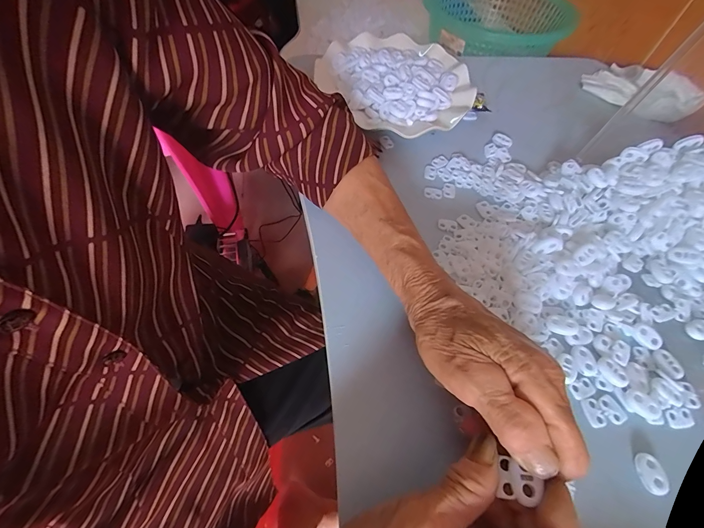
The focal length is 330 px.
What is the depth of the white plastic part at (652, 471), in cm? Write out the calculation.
Edges: (640, 452), (663, 496)
True size: about 3.1 cm
Apparent size = sqrt((663 - 640)^2 + (496 - 452)^2) = 50 px
Distance from the camera = focal length * true size / apparent size = 330 * 3.1 / 50 = 20.5 cm
